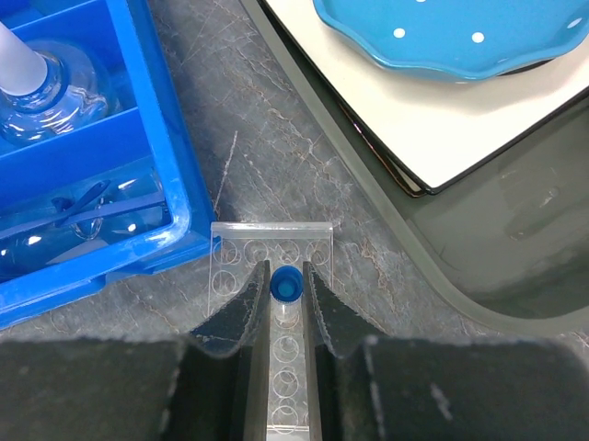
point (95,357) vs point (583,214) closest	Point (95,357)
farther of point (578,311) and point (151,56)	Point (151,56)
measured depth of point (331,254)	24 centimeters
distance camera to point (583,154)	25 centimeters
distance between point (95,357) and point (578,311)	22 centimeters
